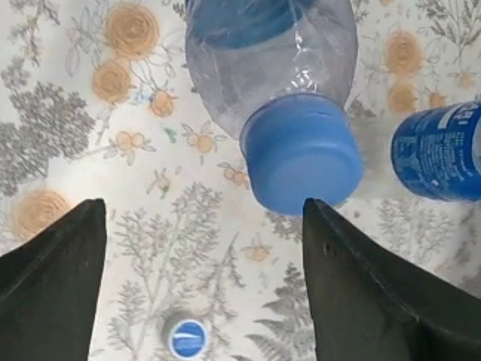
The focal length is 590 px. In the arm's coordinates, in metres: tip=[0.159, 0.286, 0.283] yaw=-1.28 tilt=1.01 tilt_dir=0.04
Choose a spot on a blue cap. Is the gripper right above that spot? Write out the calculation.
Blue cap: pixel (302, 153)
Spot straight below the gripper: (62, 198)
Error right in the image: about 0.029 m
Error up in the image: about 0.015 m
Image right, in the arm's axes = (cos(yaw), sin(yaw)) = (cos(-1.28), sin(-1.28)) = (0.287, -0.958)
Image up, in the arm's axes = (-sin(yaw), cos(yaw)) = (0.958, 0.287)
Move = error right * image right + error up * image up = 0.029 * (0.287, -0.958) + 0.015 * (0.958, 0.287) = (0.023, -0.023) m
Target = tip + move = (0.159, 0.286) + (0.023, -0.023) = (0.182, 0.263) m
Distance to move = sqrt(0.023^2 + (-0.023)^2) = 0.033 m
Lined up (within 0.02 m)? 0.033 >= 0.02, so no
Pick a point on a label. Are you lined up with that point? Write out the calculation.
Label: pixel (434, 162)
Spot straight below the gripper: (62, 198)
Error right in the image: about 0.195 m
Error up in the image: about 0.022 m
Image right, in the arm's axes = (cos(yaw), sin(yaw)) = (cos(-1.28), sin(-1.28)) = (0.287, -0.958)
Image up, in the arm's axes = (-sin(yaw), cos(yaw)) = (0.958, 0.287)
Move = error right * image right + error up * image up = 0.195 * (0.287, -0.958) + 0.022 * (0.958, 0.287) = (0.077, -0.180) m
Target = tip + move = (0.159, 0.286) + (0.077, -0.180) = (0.236, 0.106) m
Distance to move = sqrt(0.077^2 + (-0.180)^2) = 0.196 m
Lined up (within 0.02 m)? 0.196 >= 0.02, so no
